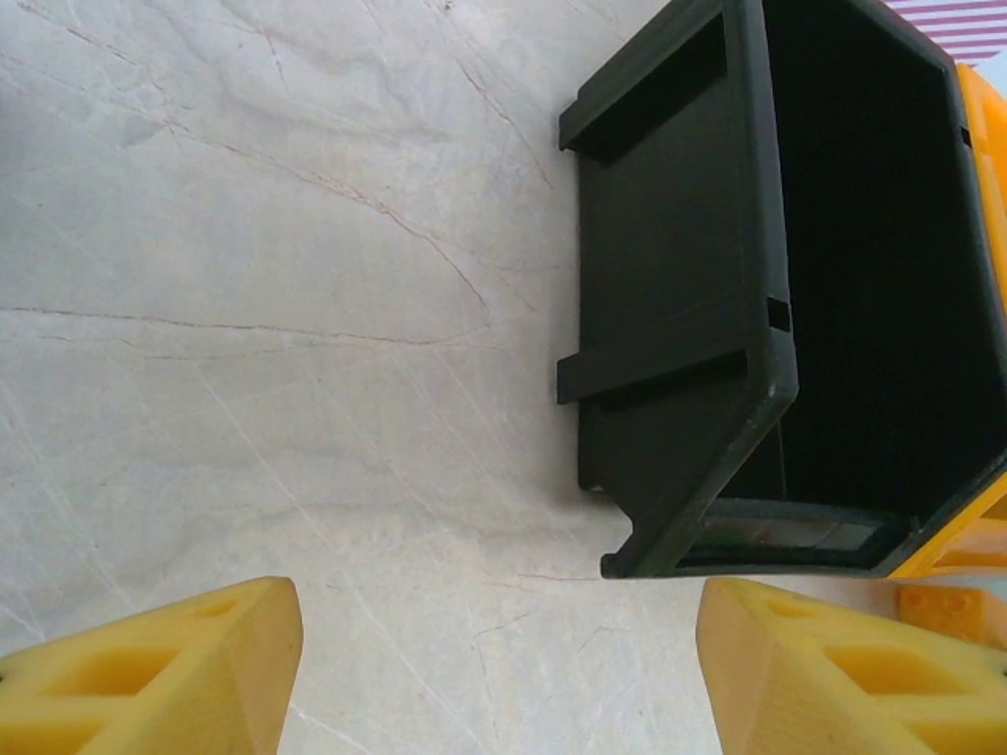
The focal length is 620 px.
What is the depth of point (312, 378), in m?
0.16
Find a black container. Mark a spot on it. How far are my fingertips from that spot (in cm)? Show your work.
Where the fingertips would meet: at (499, 613), depth ~ 9.3 cm
Black container: at (784, 378), depth ~ 12.7 cm
Ahead = object depth - fingertip depth = 12.7 - 9.3 = 3.4 cm
Right of the fingertips ~ 5.9 cm
Down from the fingertips ~ -3.5 cm
Distance = sqrt(ahead**2 + right**2 + down**2) = sqrt(3.4**2 + 5.9**2 + (-3.5)**2) = 7.7 cm
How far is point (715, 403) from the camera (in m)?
0.14
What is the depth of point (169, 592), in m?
0.13
